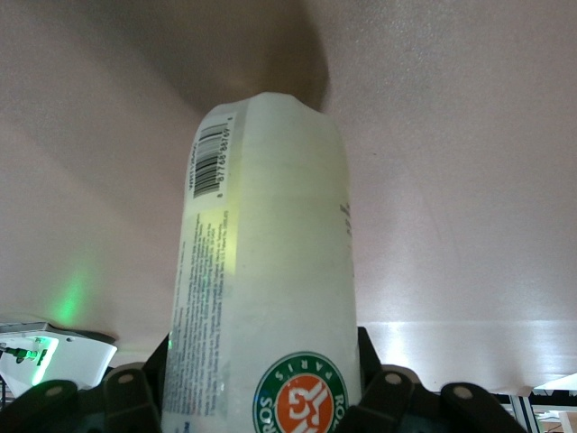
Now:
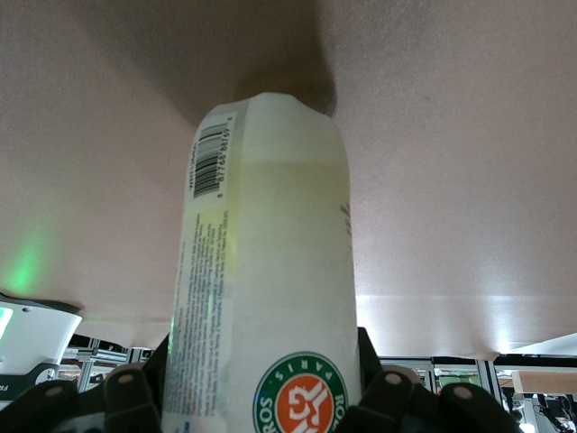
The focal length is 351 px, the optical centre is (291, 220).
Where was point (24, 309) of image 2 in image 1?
[68, 339]
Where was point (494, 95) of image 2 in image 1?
[427, 144]
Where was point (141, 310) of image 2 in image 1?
hidden
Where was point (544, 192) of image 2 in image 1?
[503, 218]
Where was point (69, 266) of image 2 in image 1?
[107, 297]
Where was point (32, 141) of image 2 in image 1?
[83, 194]
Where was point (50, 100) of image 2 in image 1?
[97, 165]
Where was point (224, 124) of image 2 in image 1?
moved
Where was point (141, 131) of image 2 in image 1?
[162, 183]
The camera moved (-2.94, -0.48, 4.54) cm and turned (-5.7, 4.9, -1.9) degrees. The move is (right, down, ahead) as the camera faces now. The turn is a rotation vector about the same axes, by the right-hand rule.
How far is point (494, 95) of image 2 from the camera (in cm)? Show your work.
Same point in image 1: (427, 144)
Lens distortion: small
With the camera's turn undone = (427, 144) rotated by (5.7, -4.9, 1.9) degrees = (399, 113)
Parallax in x = 399 - 494 = -95 px
Pixels from centre = 399 - 291 = 108 px
Depth = (focal length * move right - pixels from centre * move ahead) / parallax = (351 * (-2.94) - 108 * 4.54) / (-95) = (-1031.94 - 490.32) / (-95) = -1522.26 / (-95) = 16.0 cm
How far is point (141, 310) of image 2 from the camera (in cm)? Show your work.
Same point in image 1: hidden, so can't triangulate
Estimated depth ≈ 61.9 cm
